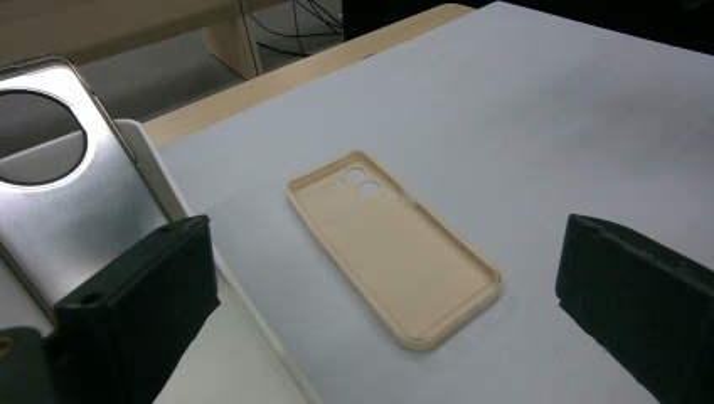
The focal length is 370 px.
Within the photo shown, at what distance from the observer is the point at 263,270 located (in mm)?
254

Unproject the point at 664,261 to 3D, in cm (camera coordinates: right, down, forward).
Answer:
(5.7, 1.1, 6.7)

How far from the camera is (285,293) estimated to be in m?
0.240

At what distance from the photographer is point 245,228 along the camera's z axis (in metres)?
0.281

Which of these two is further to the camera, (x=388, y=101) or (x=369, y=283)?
(x=388, y=101)

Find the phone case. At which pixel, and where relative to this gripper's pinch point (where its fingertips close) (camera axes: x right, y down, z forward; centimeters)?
(396, 253), offset (1.9, 2.8, 14.4)

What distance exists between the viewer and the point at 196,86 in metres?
1.835

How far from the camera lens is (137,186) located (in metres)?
0.222

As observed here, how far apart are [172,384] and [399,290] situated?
0.143 m

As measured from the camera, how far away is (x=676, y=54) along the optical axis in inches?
17.09

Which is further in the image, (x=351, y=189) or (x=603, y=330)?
(x=351, y=189)

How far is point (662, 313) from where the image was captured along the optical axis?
6.6 cm

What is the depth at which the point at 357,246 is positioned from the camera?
0.263m

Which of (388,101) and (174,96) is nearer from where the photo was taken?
(388,101)

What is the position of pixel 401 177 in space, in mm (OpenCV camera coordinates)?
(38, -21, 313)

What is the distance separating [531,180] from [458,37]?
0.288 m

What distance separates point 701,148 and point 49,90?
0.493m

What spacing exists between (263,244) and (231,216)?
1.69 inches
